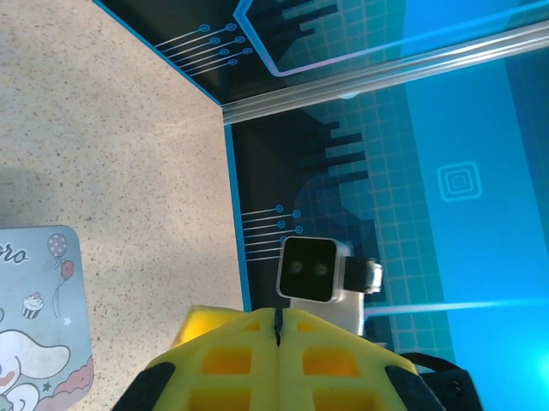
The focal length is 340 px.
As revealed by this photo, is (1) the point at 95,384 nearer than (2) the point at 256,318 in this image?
No

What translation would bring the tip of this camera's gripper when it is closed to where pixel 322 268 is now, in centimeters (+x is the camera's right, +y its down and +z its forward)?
(2.9, 0.7, 12.2)

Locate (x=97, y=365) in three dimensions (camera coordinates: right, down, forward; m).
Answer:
(-0.185, 0.167, 0.344)

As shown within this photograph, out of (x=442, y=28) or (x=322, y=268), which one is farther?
(x=442, y=28)

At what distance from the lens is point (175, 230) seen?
0.52 metres

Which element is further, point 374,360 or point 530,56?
point 530,56

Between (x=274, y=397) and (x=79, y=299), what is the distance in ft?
0.82

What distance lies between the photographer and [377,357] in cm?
6.4

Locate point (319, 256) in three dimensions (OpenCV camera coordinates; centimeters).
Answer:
(3.0, 3.4, 21.9)

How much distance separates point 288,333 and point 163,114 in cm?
53.0

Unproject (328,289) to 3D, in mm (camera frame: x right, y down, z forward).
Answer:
(33, 53, 208)

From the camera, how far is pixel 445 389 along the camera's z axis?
21.9cm

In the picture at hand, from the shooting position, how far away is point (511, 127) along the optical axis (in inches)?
25.73

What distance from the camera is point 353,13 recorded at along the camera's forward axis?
55.1 cm

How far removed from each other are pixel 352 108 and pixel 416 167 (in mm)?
192

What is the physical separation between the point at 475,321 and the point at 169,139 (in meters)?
0.66

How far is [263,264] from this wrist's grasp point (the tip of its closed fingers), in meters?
0.70

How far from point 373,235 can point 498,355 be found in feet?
1.05

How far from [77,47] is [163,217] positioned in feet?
0.79

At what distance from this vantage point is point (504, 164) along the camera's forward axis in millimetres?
652

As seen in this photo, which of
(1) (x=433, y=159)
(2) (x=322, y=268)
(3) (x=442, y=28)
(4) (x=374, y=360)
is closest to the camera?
(4) (x=374, y=360)

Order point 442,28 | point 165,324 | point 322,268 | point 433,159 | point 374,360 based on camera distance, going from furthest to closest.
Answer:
point 433,159
point 442,28
point 165,324
point 322,268
point 374,360

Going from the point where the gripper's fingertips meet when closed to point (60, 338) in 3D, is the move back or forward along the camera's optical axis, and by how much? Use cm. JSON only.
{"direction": "forward", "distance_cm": 13.9}

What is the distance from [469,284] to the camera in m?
0.65

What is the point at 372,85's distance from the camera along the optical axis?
0.73m

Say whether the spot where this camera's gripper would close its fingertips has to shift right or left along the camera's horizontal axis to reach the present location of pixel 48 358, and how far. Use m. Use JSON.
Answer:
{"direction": "left", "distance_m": 0.153}

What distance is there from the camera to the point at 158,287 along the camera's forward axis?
459 millimetres
